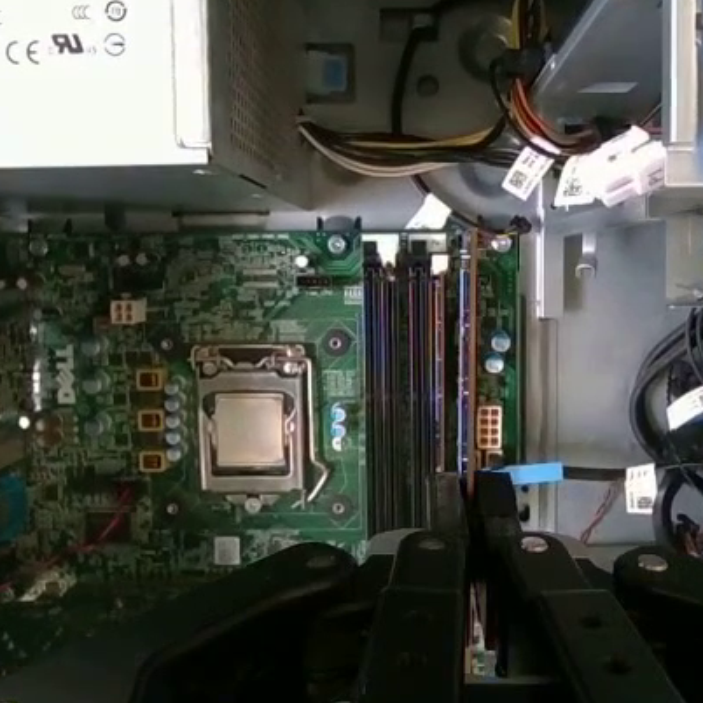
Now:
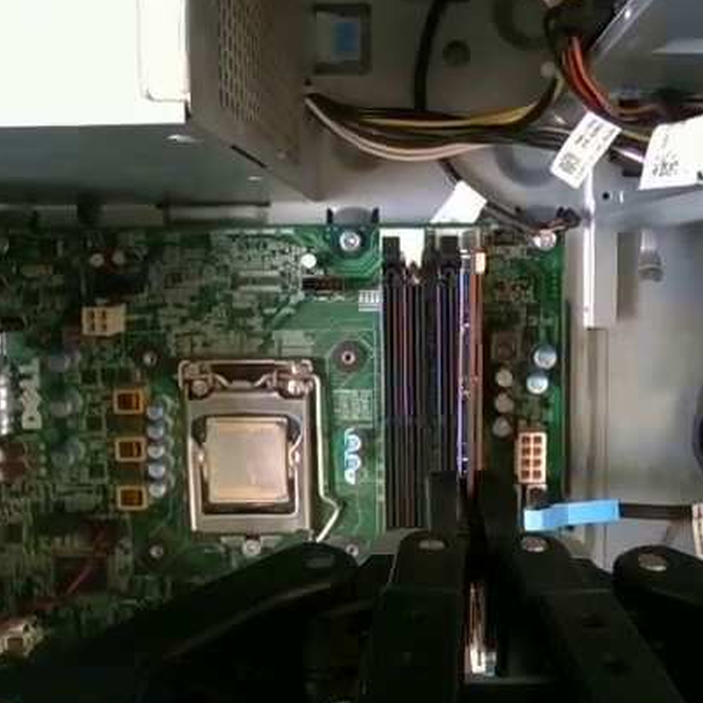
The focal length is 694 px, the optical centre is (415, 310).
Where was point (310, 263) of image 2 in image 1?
[303, 263]
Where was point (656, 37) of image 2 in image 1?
[579, 81]
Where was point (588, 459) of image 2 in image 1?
[541, 430]
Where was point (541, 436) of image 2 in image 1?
[497, 409]
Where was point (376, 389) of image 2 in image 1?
[359, 369]
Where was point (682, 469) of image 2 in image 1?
[623, 439]
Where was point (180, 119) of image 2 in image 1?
[204, 161]
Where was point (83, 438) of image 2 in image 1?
[110, 411]
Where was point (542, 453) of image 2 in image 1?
[499, 424]
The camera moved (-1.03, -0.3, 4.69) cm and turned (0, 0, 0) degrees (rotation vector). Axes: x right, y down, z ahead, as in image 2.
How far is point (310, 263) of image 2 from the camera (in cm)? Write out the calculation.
Match in image 1: (303, 263)
Lens distortion: small
Without the rotation = (303, 263) rotated by (0, 0, 0) degrees = (303, 263)
Parallax in x = 303 - 310 = -7 px, too small to triangulate
Depth ≈ 25.5 cm
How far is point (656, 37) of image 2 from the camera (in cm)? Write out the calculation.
Match in image 1: (579, 81)
Lens distortion: small
Without the rotation = (579, 81) rotated by (0, 0, 0) degrees = (579, 81)
Parallax in x = 579 - 656 = -77 px
Pixels from centre = 579 - 415 = 164 px
Depth = (focal length × move right - pixels from centre × move ahead) / parallax = (694 × (-1.03) - 164 × 4.69) / (-77) = (-714.82 - 769.16) / (-77) = -1483.98 / (-77) = 19.3 cm
